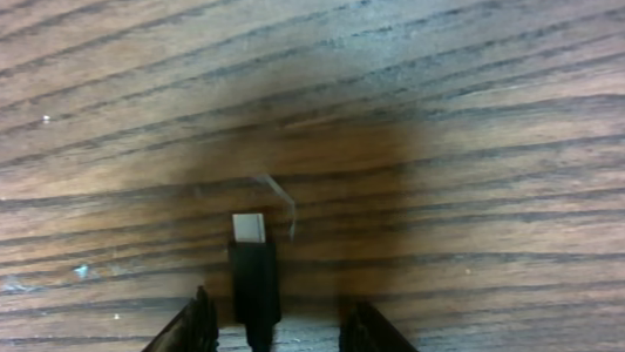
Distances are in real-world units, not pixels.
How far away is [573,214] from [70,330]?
0.134m

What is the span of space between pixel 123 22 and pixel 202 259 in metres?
0.062

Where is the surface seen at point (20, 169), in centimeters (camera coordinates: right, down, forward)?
(-7.8, -0.2, 9.6)

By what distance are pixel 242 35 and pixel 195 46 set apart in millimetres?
12

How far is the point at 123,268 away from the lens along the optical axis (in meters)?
0.099

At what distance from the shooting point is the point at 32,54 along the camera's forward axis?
0.092 meters

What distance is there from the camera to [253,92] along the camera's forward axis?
0.090 m

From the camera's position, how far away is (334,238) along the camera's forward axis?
95mm

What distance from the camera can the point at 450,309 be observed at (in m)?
0.096

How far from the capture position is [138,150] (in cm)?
9.4

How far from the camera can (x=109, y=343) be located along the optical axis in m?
0.102

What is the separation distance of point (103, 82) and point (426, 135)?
0.080m

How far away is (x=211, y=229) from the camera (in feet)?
0.315

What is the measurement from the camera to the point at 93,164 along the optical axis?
95 mm

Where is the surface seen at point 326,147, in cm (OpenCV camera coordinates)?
(0.3, -0.7, 9.2)

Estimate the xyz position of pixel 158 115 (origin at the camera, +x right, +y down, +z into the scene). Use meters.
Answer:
(-0.038, -0.015, 0.092)

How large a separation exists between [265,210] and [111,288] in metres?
0.048

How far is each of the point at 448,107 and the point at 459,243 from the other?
0.107ft
